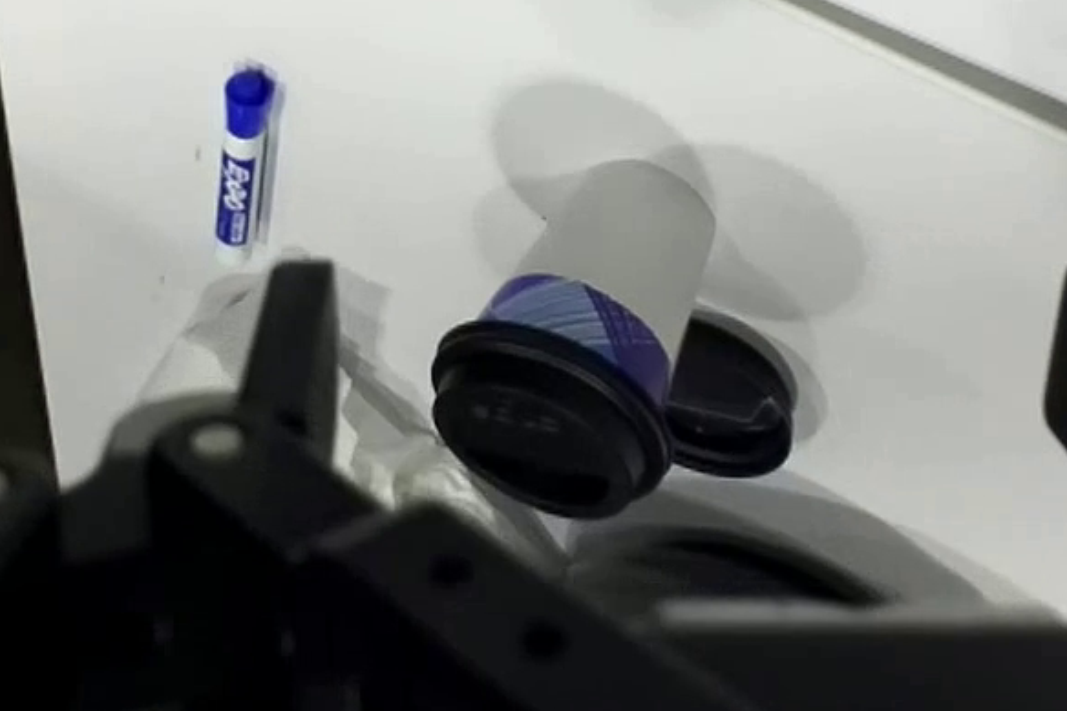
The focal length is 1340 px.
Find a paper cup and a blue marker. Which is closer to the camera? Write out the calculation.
Paper cup: pixel (636, 231), depth ~ 43.8 cm
Blue marker: pixel (240, 161), depth ~ 54.6 cm
Depths: 43.8 < 54.6
Answer: paper cup
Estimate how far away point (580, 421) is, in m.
0.39
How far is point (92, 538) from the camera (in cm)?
11.1
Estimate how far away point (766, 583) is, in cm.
57.2
